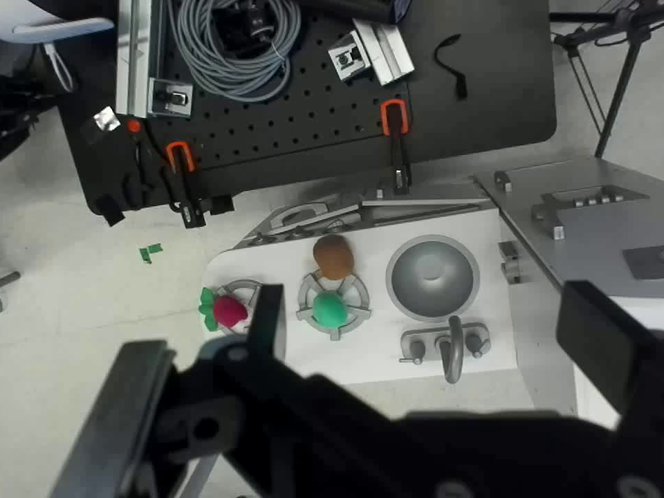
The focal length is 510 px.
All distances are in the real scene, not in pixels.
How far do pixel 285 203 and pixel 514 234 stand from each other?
2.527 ft

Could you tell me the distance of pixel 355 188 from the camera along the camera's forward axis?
4.386ft

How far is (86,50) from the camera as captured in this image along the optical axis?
643mm

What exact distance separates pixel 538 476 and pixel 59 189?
1.67 meters

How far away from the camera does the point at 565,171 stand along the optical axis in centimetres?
98.8

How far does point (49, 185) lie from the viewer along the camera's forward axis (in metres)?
1.51

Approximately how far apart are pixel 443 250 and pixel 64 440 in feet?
5.27

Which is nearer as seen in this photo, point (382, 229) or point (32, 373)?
point (382, 229)

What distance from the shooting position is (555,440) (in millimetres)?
91

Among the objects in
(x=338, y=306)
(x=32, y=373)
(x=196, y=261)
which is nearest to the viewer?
(x=338, y=306)

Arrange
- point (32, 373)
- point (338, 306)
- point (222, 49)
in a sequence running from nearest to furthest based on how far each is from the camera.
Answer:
point (222, 49)
point (338, 306)
point (32, 373)

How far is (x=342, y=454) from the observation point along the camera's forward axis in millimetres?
81

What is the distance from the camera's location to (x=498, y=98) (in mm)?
569

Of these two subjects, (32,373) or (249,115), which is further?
(32,373)

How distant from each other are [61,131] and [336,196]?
85.1cm

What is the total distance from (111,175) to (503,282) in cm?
64.4

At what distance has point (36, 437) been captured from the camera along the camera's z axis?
5.949 ft

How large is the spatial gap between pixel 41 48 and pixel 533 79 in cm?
60.1

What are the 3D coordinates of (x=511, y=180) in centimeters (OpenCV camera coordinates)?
(36.6, -14.0, 103.3)

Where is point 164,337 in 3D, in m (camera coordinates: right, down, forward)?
(-0.526, 0.278, 1.602)

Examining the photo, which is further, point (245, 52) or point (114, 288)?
point (114, 288)

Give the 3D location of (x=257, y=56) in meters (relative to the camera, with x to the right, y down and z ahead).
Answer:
(-0.088, -0.228, 0.600)

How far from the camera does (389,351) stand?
37.04 inches
